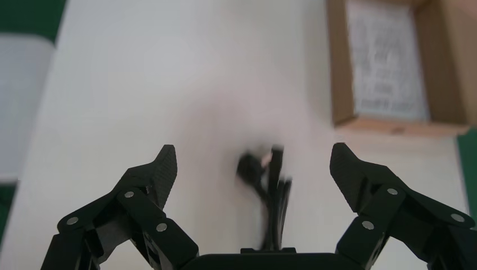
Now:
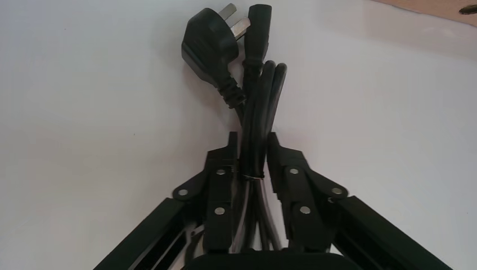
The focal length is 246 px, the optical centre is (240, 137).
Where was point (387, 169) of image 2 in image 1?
hidden
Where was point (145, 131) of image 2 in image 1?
[220, 226]
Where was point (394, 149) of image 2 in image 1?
hidden
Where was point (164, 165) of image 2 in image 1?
[232, 246]
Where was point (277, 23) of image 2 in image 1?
[287, 156]
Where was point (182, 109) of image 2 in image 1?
[240, 211]
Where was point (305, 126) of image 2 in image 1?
[311, 215]
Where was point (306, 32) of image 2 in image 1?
[304, 158]
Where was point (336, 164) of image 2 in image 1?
[333, 237]
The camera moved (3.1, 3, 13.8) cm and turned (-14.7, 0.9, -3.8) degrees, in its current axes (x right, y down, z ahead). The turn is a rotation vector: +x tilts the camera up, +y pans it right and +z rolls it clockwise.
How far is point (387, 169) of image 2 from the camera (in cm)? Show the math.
Same point in image 1: hidden, so can't triangulate
Depth ~ 20.7 cm
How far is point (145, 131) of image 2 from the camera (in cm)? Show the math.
Same point in image 1: (220, 226)
Lens distortion: small
Without the rotation = (220, 226) rotated by (14.7, -0.9, 3.8) degrees = (214, 158)
Disparity in x = 214 - 145 = 69 px
Pixels from centre = 214 - 240 = -26 px
Depth = (focal length * move right - pixels from centre * move ahead) / disparity = (246 * 3.1 - (-26) * 13.8) / 69 = (762.6 - (-358.8)) / 69 = 1121.4 / 69 = 16.3 cm
